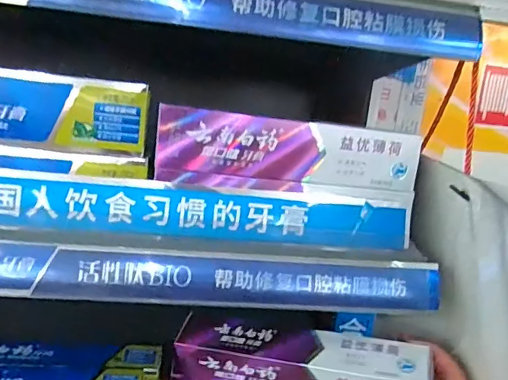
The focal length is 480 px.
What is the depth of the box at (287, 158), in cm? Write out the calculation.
Endpoints: (156, 139), (416, 169)
Physical size ≈ 20.3 cm
Size in the image = √((416 − 156)² + (169 − 139)²) = 262 px
Distance from the camera = focal length × physical size ÷ size in the image = 480 × 20.3 ÷ 262 = 37.2 cm
